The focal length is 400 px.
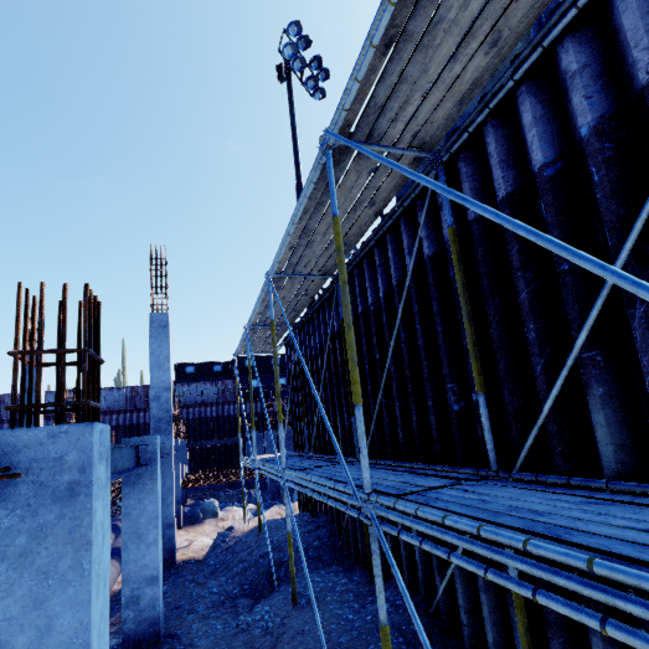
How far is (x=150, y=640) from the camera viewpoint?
21.7 ft

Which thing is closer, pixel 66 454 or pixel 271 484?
pixel 66 454

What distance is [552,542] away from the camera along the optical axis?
1.99 m

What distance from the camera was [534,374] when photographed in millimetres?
3873

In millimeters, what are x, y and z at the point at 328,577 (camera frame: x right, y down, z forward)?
(86, 5152, 7783)

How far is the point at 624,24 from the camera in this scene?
3032 millimetres

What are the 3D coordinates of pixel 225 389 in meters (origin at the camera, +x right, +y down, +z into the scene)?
(-9.70, 6.46, 39.22)

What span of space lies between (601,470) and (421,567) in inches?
144

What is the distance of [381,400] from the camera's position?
23.0 feet

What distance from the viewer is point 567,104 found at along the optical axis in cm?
361

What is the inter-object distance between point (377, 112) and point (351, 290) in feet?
14.2

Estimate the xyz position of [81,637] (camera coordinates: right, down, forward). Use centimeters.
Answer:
(-161, 208, 258)

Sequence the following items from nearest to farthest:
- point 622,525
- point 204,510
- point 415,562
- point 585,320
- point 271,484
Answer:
point 622,525 → point 585,320 → point 415,562 → point 204,510 → point 271,484

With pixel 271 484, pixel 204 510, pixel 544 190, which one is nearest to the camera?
pixel 544 190

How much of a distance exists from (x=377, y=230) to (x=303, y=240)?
1.31m

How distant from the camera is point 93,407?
3301mm

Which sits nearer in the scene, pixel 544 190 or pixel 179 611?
pixel 544 190

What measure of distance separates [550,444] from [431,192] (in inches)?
146

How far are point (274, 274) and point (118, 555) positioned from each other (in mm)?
8633

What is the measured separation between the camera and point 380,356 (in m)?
7.10

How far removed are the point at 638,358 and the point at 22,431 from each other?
4513mm

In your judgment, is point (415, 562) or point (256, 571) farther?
point (256, 571)

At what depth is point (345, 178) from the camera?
18.0 feet
